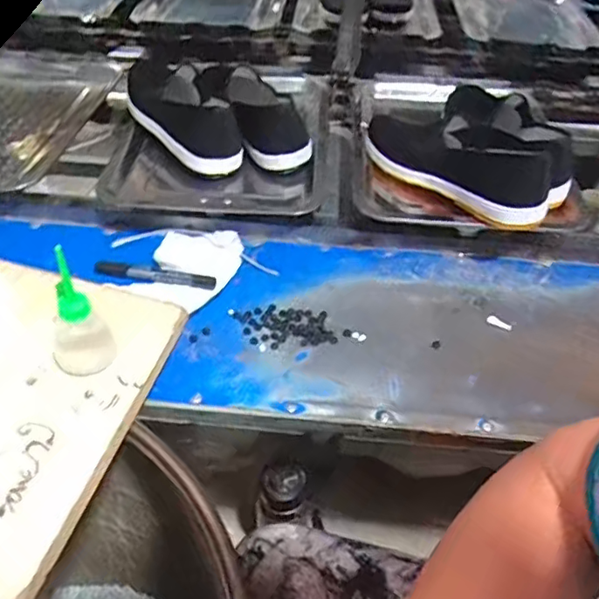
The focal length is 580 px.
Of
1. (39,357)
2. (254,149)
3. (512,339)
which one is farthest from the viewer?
(254,149)

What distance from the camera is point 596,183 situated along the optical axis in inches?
58.10

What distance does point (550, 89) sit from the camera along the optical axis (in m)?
0.95

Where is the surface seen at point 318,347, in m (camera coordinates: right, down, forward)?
(0.019, 0.047, 0.575)

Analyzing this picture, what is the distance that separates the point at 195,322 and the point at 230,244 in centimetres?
11.9

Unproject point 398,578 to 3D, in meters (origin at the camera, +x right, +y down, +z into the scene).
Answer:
(0.079, 0.221, 0.457)

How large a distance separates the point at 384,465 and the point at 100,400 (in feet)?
2.15

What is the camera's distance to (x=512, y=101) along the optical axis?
77.8 cm

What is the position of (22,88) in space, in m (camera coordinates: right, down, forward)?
(-0.452, -0.344, 0.940)

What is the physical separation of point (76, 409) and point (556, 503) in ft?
1.16

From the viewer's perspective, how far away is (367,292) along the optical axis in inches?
25.26

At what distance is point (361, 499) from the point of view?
103.1cm

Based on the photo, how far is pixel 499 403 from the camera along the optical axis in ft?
1.75

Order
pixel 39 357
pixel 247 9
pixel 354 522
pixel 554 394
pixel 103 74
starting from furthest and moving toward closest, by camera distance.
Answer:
pixel 247 9 → pixel 354 522 → pixel 103 74 → pixel 554 394 → pixel 39 357

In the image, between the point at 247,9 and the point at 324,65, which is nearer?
the point at 324,65

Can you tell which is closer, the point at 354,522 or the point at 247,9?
the point at 354,522

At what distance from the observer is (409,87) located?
94.3 centimetres

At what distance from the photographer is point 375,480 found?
1.02 m

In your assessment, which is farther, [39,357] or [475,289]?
[475,289]

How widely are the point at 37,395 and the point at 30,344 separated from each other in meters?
0.04

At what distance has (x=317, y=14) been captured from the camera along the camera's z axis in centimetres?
118.2

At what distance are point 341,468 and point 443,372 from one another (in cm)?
52.8

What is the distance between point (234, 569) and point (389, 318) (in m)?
0.30
